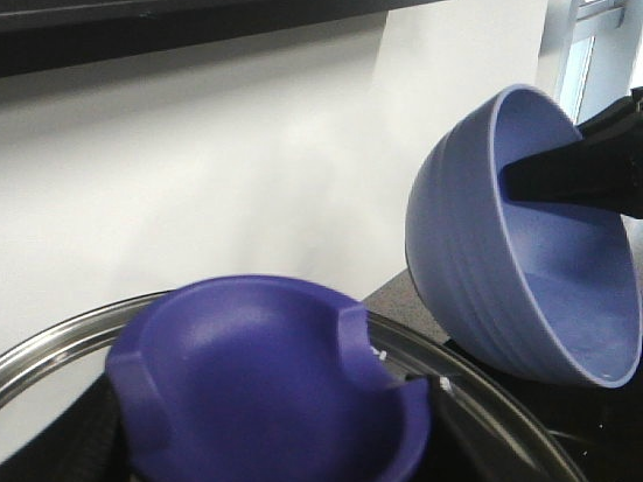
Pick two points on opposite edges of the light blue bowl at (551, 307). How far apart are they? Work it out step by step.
Real span ~ 12.4 cm
Edge pixels: (456, 124), (582, 384)
Span in pixels = sqrt((582 - 456)**2 + (384 - 124)**2) = 289 px
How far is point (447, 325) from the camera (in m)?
0.27
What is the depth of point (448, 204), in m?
0.25
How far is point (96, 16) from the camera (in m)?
0.24
